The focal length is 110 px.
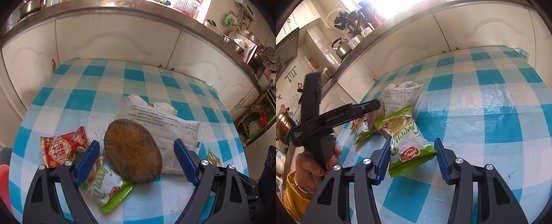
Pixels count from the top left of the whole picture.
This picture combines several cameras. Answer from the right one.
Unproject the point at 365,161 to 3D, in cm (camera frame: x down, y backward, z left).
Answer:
(3.8, -7.1, 3.9)

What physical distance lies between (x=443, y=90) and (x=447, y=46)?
235 mm

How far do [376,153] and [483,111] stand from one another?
146mm

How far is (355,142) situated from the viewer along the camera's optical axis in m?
0.216

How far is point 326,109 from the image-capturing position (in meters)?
0.600

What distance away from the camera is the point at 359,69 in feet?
1.689

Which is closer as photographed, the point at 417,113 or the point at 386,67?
the point at 417,113

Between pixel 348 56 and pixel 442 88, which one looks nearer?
pixel 442 88

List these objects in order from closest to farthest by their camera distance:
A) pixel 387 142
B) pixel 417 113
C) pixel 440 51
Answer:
pixel 387 142
pixel 417 113
pixel 440 51

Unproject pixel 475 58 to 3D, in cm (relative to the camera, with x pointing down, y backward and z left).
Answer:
(-15.1, -22.6, -16.6)

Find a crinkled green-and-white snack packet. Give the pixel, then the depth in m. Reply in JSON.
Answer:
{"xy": [408, 142], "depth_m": 0.107}

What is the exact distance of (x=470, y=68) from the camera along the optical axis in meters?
0.208

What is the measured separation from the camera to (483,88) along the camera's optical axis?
0.154 meters

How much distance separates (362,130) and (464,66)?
287 mm

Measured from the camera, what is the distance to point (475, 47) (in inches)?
11.03

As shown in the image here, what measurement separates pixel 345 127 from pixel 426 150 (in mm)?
351

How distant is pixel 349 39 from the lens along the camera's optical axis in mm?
648

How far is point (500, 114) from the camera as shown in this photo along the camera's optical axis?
11.2cm
